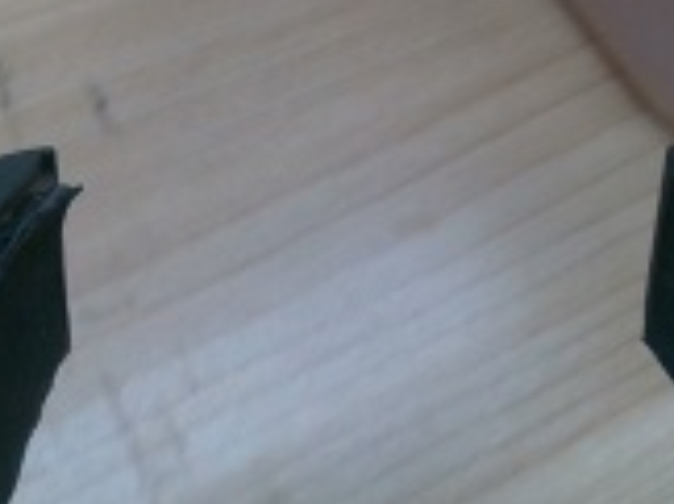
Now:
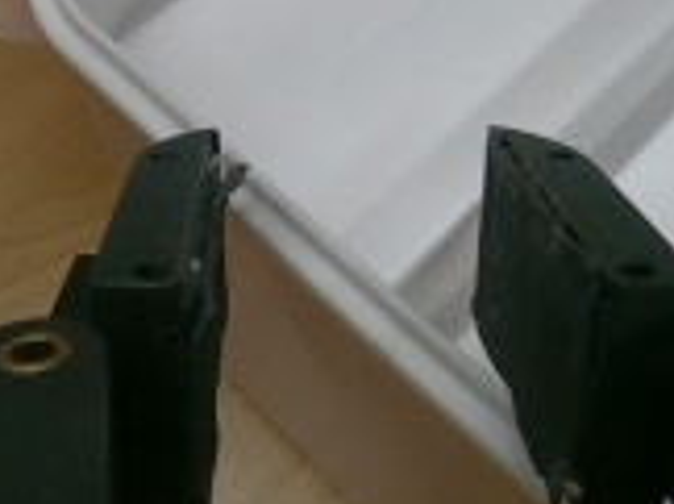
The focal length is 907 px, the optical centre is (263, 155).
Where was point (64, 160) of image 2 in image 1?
out of view
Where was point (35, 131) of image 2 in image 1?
out of view
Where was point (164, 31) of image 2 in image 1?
out of view
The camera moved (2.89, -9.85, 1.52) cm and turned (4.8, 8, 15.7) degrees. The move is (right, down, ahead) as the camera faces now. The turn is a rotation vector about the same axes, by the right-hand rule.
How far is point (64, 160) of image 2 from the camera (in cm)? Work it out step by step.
Same point in image 1: out of view, so can't triangulate
Depth ≈ 26.6 cm
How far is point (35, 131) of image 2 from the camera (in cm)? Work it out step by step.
Same point in image 1: out of view, so can't triangulate
Depth ≈ 27.2 cm
